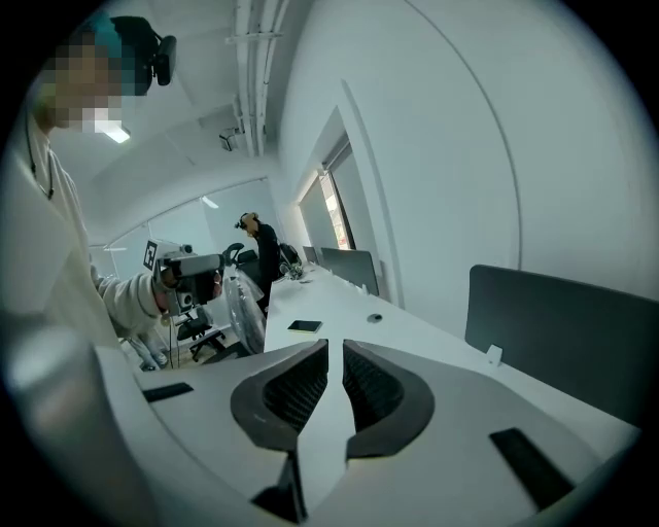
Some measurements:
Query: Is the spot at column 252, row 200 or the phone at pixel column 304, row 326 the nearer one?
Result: The phone at pixel column 304, row 326
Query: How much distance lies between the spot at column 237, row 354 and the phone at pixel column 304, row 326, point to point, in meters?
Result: 0.521 metres
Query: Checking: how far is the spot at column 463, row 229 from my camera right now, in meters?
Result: 0.364 metres
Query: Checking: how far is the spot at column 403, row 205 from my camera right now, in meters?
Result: 0.546 metres
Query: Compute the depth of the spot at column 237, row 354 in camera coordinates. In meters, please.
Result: 0.779 metres
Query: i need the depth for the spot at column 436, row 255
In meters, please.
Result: 0.484 metres
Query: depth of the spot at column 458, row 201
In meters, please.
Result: 0.350 metres
